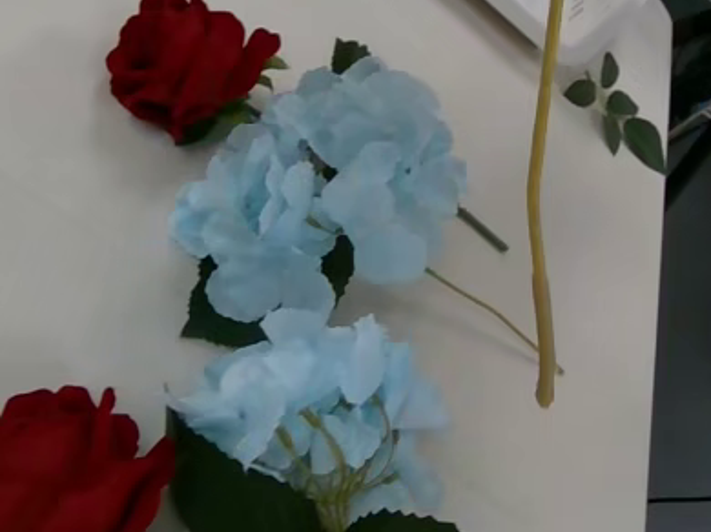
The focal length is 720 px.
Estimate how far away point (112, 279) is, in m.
0.351
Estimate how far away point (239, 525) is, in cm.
28.4
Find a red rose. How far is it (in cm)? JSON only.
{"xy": [174, 64], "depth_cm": 37.0}
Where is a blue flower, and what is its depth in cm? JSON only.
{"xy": [347, 419], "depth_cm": 28.9}
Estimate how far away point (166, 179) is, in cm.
39.8
